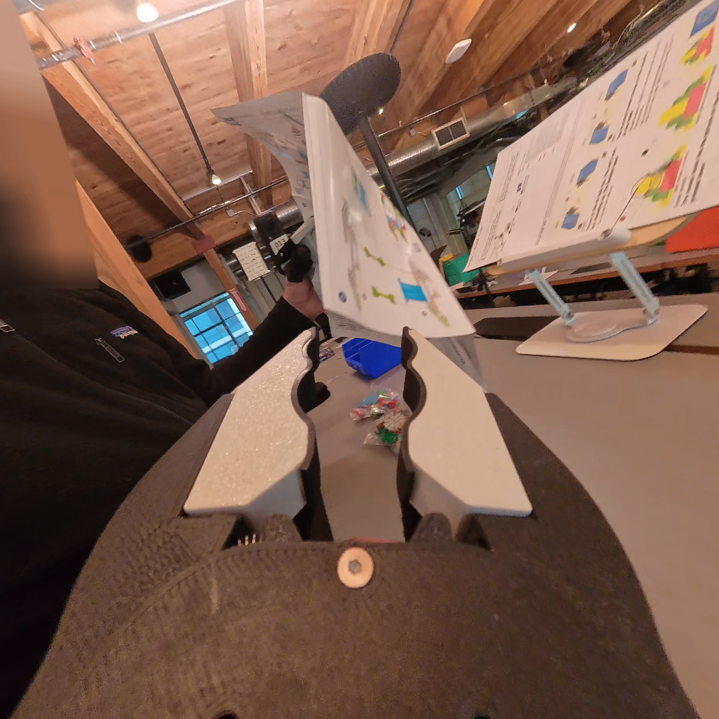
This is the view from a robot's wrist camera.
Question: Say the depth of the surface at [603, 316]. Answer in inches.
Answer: 21.9 in

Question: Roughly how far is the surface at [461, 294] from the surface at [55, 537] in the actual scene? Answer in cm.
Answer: 312.6 cm

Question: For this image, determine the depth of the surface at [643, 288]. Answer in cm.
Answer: 43.9 cm

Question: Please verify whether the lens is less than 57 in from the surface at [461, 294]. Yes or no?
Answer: No

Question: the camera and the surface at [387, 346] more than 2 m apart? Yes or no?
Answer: No

